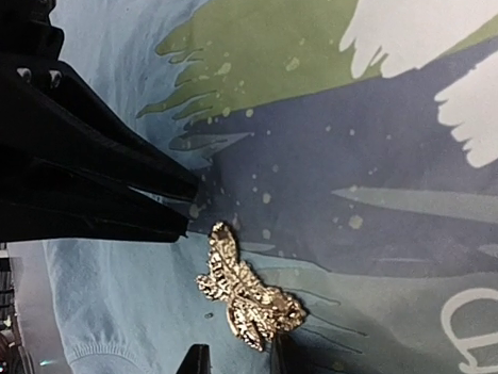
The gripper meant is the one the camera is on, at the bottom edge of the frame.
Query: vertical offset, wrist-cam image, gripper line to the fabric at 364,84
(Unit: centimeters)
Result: 7.1 centimetres up
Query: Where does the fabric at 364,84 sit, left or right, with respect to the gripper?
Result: right
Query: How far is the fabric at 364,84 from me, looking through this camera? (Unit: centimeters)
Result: 7.8 centimetres
